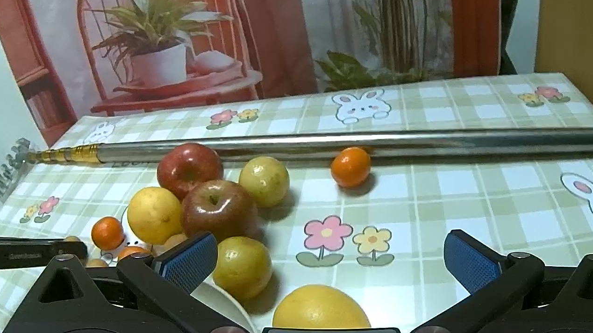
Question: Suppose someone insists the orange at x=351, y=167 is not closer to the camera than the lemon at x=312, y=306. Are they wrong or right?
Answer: right

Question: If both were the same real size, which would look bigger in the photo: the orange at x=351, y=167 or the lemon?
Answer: the lemon

